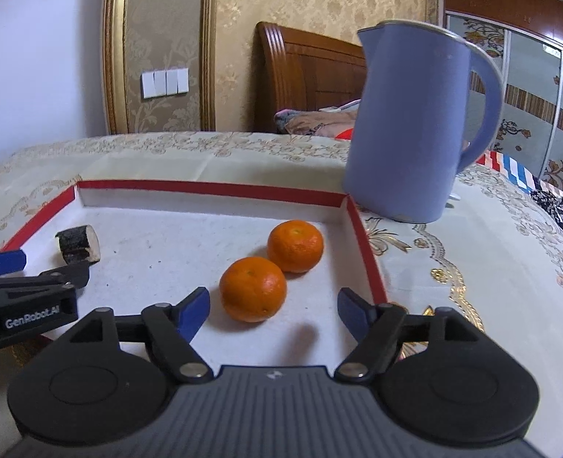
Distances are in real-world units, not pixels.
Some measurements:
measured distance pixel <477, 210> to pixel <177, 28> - 102 centimeters
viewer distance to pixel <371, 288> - 18 centimeters
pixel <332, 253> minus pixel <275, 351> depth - 8 centimeters
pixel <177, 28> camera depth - 71 centimeters
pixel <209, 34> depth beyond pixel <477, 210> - 45 centimeters
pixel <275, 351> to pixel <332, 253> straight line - 11 centimeters
